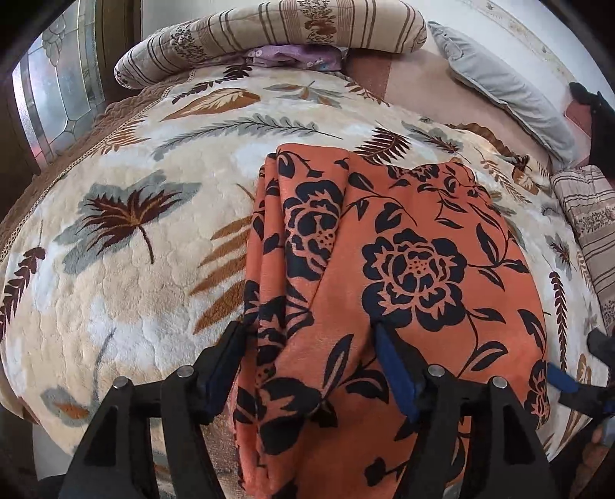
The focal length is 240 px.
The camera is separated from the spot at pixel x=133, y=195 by 17.7 cm.
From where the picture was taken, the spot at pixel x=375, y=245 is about 12.9 cm away.
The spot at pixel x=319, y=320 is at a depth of 10.0 cm.
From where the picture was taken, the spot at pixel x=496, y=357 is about 9.6 cm away.
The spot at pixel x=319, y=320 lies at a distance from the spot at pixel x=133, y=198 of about 20.6 cm.
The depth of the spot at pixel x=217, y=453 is 8.9 cm.
